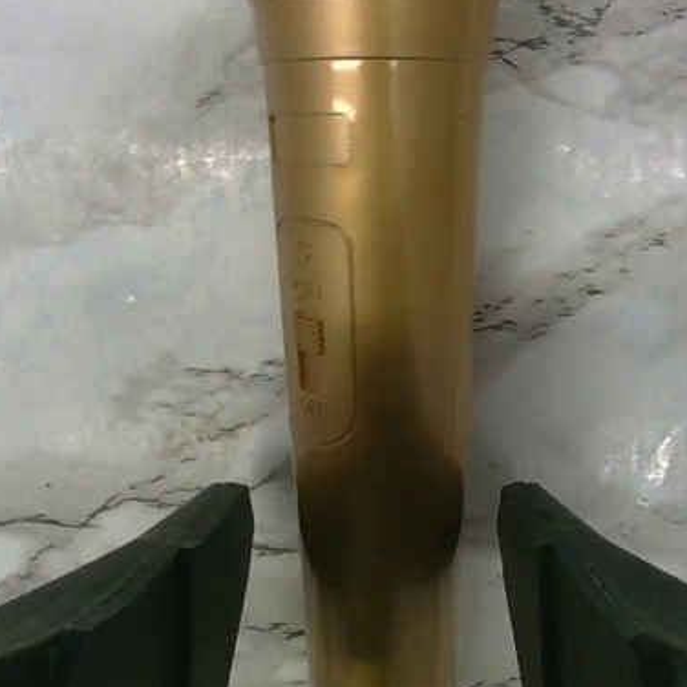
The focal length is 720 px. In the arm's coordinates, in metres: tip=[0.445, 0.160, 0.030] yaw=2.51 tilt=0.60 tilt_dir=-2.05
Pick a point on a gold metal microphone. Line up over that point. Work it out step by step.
Gold metal microphone: at (373, 50)
Spot straight below the gripper: (375, 500)
Error right in the image: about 0.006 m
Error up in the image: about 0.080 m
Image right, in the arm's axes = (cos(yaw), sin(yaw)) = (cos(2.51), sin(2.51)) = (-0.807, 0.590)
Image up, in the arm's axes = (-sin(yaw), cos(yaw)) = (-0.590, -0.807)
Move = error right * image right + error up * image up = 0.006 * (-0.807, 0.590) + 0.080 * (-0.590, -0.807) = (-0.052, -0.061) m
Goal = tip + move = (0.445, 0.160) + (-0.052, -0.061) = (0.393, 0.099) m
Distance to move = sqrt((-0.052)^2 + (-0.061)^2) = 0.080 m
Already lined up (within 0.02 m)? 0.080 >= 0.02, so no
